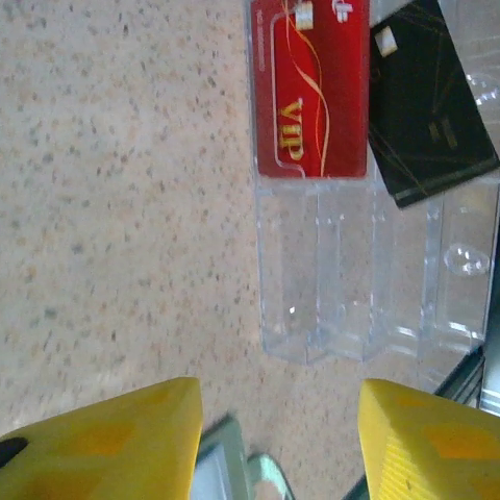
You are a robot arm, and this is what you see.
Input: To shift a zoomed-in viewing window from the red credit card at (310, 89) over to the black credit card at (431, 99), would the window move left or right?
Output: Right
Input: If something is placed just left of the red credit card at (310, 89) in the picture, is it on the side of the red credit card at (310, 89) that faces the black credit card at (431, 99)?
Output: No
